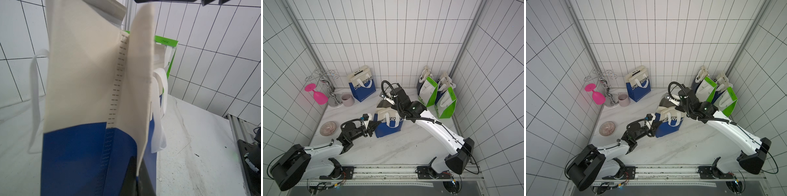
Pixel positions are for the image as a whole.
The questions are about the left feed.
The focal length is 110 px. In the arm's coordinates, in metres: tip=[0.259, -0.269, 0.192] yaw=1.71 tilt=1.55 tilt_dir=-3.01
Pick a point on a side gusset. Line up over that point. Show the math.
Side gusset: at (115, 85)
Where the gripper would land: (133, 160)
Offset right in the picture: about -0.024 m
Offset up in the picture: about 0.026 m
Picture right, in the arm's axes = (cos(yaw), sin(yaw)) = (cos(1.71), sin(1.71)) = (-0.139, 0.990)
Picture up, in the arm's axes = (-sin(yaw), cos(yaw)) = (-0.990, -0.139)
Move = offset right * picture right + offset up * picture up = -0.024 * (-0.139, 0.990) + 0.026 * (-0.990, -0.139) = (-0.022, -0.027) m
Target = tip + move = (0.259, -0.269) + (-0.022, -0.027) = (0.237, -0.296) m
Length of the move = sqrt((-0.022)^2 + (-0.027)^2) = 0.035 m
Lined up already (within 0.02 m)? 0.035 >= 0.02, so no
